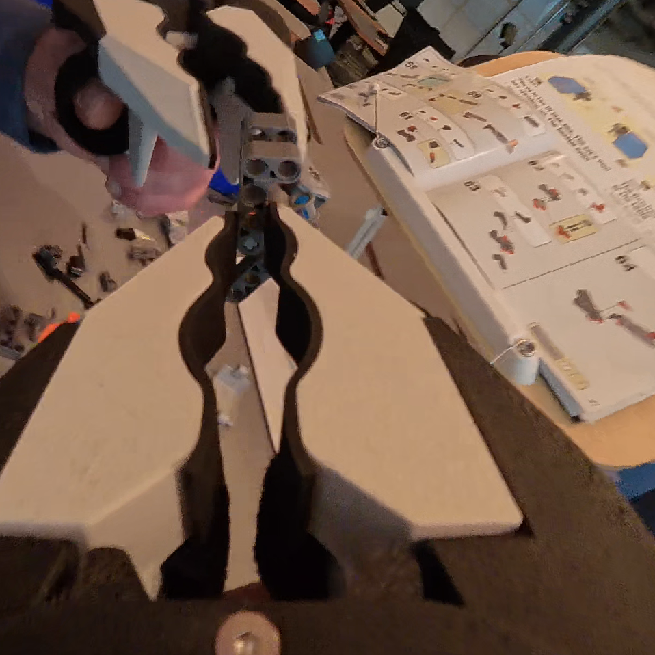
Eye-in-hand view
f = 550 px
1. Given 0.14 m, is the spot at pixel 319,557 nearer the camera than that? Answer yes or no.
no
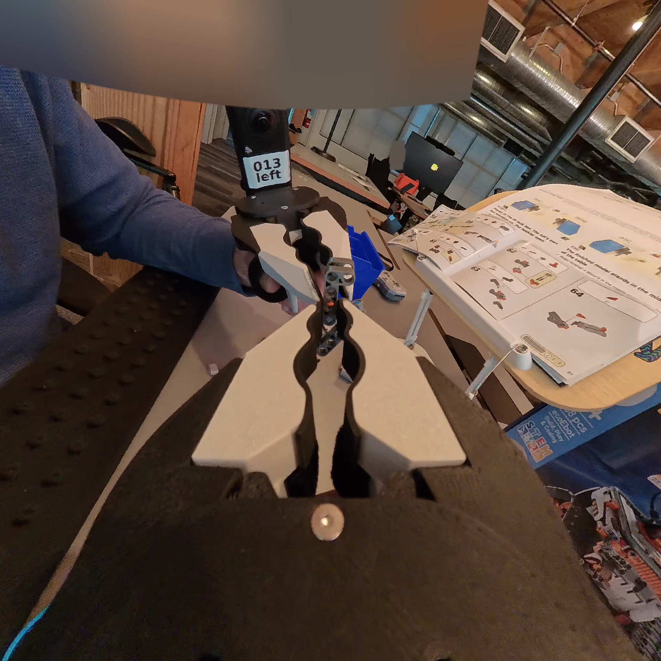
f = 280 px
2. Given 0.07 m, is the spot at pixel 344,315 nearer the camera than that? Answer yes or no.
no
